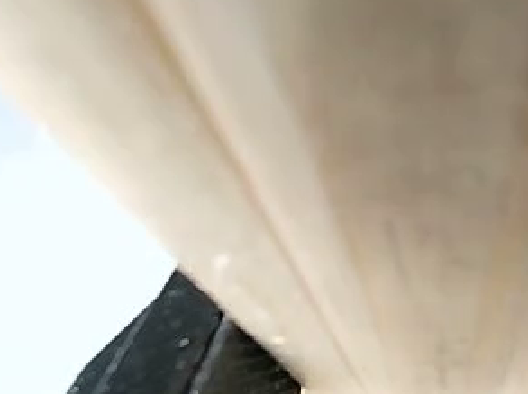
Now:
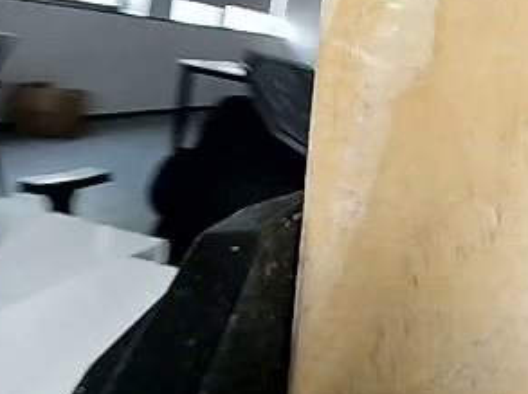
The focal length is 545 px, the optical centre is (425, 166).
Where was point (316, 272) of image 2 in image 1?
moved
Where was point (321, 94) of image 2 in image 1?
moved
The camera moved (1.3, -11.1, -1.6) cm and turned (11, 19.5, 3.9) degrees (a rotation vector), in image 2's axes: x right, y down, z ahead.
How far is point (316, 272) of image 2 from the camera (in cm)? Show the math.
Match in image 1: it moved, so can't triangulate
Depth by eye ~ 6.6 cm
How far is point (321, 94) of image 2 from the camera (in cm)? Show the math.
Match in image 1: it moved, so can't triangulate
Depth by eye ~ 7.6 cm
